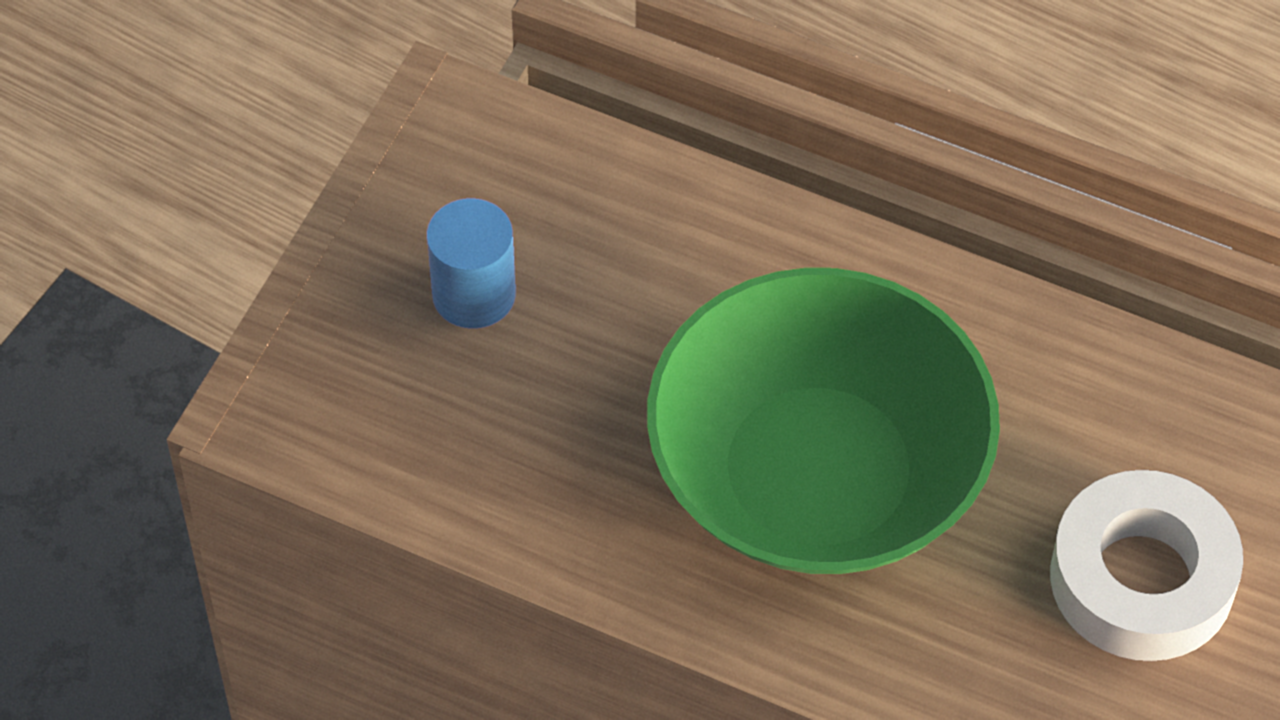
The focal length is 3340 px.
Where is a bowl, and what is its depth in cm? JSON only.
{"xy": [823, 420], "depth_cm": 112.9}
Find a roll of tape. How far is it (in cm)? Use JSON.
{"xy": [1165, 521], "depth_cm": 109.9}
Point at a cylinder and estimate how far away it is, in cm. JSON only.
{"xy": [471, 263], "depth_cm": 112.3}
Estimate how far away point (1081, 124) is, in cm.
296.2
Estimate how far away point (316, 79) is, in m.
2.986
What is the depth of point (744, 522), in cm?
110.5
